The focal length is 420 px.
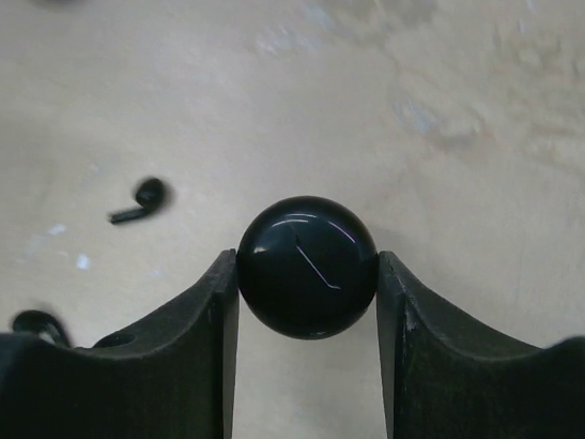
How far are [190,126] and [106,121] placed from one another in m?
0.04

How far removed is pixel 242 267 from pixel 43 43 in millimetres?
184

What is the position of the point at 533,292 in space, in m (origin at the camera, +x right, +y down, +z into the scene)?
(0.117, 0.036, 0.197)

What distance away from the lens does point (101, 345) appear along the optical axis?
0.07 meters

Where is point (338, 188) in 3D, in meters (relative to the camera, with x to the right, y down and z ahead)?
(0.023, -0.015, 0.209)

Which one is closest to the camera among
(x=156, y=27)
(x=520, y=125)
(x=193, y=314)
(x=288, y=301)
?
(x=193, y=314)

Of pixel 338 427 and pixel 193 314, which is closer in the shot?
pixel 193 314

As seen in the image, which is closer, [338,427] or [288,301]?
[288,301]

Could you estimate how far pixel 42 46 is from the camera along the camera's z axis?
22.8cm

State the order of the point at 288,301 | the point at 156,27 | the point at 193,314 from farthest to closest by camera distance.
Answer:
the point at 156,27, the point at 288,301, the point at 193,314

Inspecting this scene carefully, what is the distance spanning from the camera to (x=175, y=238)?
215mm

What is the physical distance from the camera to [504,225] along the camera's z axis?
0.20m

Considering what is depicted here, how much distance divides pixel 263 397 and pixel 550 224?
6.46 inches

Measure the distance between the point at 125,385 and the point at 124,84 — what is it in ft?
0.67

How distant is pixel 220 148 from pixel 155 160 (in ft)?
0.11

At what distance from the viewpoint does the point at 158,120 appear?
0.22 m

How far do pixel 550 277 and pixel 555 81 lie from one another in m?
0.10

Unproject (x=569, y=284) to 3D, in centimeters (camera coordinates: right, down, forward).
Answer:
(13.4, 3.1, 19.5)

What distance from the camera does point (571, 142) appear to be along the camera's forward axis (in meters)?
0.20

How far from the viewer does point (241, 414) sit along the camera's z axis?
0.21m

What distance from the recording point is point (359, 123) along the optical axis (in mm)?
209

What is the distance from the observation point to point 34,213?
223mm
